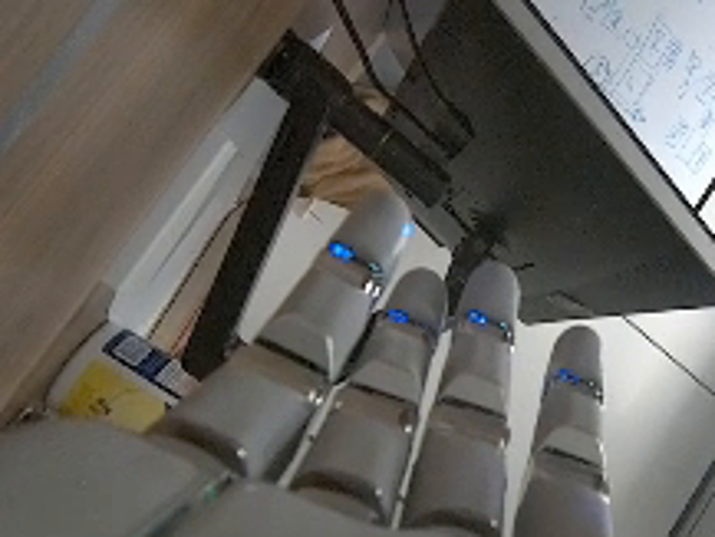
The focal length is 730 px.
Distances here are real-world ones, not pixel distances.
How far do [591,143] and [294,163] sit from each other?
255 millimetres

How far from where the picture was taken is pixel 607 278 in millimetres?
781

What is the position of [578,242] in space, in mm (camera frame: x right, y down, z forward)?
(238, -29, 777)

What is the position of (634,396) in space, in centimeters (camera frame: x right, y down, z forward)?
(93.9, 40.6, 236.4)

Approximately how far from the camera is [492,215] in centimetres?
89.1

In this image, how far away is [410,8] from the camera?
759 mm

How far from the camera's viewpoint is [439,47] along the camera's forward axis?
0.729 m

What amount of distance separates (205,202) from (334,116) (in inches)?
5.38

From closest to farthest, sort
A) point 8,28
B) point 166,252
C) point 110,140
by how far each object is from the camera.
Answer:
point 8,28 < point 110,140 < point 166,252

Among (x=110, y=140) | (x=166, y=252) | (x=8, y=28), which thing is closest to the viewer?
(x=8, y=28)

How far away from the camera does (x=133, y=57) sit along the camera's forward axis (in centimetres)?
42.0

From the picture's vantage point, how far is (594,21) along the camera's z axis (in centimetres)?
207.2

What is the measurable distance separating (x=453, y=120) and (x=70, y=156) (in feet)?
1.465

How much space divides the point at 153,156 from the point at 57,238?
0.083m

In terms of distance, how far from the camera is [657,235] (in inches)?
25.82

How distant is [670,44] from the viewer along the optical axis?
2063 mm

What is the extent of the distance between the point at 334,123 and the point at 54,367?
389 mm

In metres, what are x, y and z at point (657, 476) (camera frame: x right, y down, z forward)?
(1.032, 0.674, 2.358)

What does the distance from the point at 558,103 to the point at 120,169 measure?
1.125ft

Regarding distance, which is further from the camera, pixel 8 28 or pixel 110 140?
pixel 110 140

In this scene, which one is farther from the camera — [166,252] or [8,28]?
[166,252]

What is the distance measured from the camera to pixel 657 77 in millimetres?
2065
